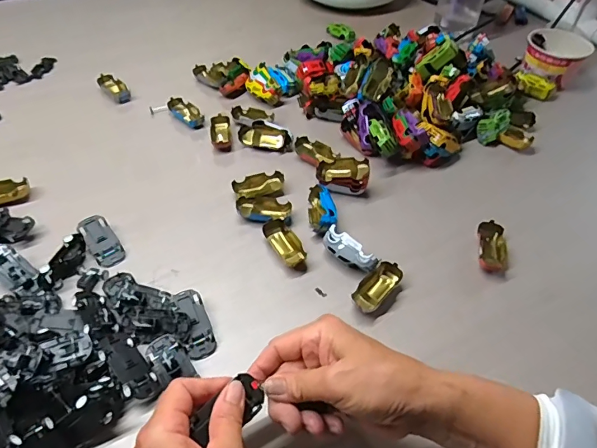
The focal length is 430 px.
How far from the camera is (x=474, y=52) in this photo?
69.3 cm

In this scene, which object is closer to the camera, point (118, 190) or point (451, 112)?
point (118, 190)

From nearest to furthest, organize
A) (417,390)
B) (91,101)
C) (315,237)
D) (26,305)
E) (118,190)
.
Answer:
(417,390), (26,305), (315,237), (118,190), (91,101)

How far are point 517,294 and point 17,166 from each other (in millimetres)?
621

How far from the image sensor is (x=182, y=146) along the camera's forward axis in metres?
0.603

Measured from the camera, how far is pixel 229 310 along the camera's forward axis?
1.430ft

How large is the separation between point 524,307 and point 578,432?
188 mm

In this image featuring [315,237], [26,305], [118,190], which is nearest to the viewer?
[26,305]

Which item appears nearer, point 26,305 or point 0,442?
point 0,442

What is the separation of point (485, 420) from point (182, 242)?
1.138 feet

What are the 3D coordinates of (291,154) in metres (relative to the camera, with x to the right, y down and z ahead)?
(-0.009, -0.095, 0.588)

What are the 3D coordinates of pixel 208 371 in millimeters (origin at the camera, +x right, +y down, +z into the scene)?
(-79, 131, 381)

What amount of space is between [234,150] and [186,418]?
0.389 meters

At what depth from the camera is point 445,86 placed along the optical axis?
621 mm

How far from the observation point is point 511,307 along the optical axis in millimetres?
447

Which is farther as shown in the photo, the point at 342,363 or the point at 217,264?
the point at 217,264

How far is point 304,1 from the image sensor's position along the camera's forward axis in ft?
2.990

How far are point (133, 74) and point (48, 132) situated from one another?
186 millimetres

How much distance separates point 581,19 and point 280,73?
580 mm

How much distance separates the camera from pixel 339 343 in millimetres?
304

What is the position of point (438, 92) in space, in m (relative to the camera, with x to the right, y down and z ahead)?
(0.202, -0.191, 0.623)

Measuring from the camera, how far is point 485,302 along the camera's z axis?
0.446 m

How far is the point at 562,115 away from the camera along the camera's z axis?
2.242 feet
